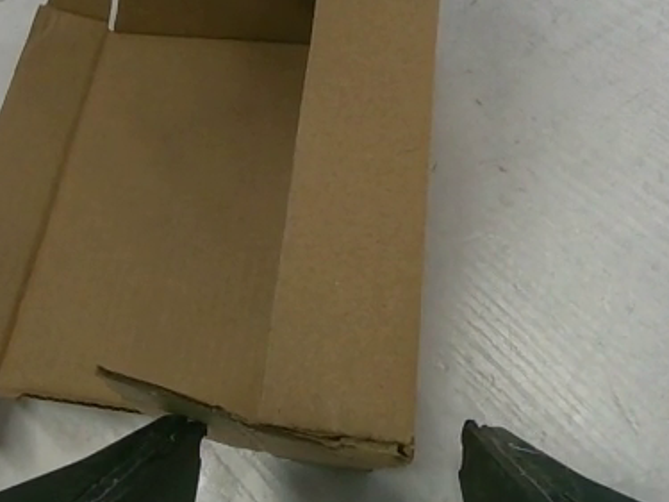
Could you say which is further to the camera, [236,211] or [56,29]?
[56,29]

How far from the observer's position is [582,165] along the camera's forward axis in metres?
0.195

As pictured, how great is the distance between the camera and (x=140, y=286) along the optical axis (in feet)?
0.673

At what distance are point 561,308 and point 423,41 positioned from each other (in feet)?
0.283

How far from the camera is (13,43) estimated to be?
0.256 meters

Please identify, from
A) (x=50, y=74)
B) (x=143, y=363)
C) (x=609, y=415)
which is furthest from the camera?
(x=50, y=74)

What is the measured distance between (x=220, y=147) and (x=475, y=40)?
8.7 centimetres

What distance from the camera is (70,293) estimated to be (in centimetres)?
20.6

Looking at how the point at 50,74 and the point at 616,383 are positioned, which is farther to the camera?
the point at 50,74

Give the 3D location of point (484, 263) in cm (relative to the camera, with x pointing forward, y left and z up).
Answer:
(19.1, -4.0, -0.3)

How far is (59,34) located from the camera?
0.234 meters

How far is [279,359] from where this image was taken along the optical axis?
11.5cm

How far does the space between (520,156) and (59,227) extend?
139 mm

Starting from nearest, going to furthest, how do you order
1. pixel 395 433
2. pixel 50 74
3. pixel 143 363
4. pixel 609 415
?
pixel 395 433 → pixel 609 415 → pixel 143 363 → pixel 50 74

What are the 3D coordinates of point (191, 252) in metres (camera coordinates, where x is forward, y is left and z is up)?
(0.208, 0.042, 0.000)

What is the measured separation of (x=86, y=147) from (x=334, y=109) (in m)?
0.124

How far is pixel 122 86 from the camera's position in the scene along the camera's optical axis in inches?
9.05

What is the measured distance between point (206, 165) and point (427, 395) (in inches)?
3.78

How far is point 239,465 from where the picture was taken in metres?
0.187

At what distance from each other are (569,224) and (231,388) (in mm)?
102

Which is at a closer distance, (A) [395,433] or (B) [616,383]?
(A) [395,433]

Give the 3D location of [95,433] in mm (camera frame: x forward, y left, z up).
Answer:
(199, 66, -50)

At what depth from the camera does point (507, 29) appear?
0.704 ft
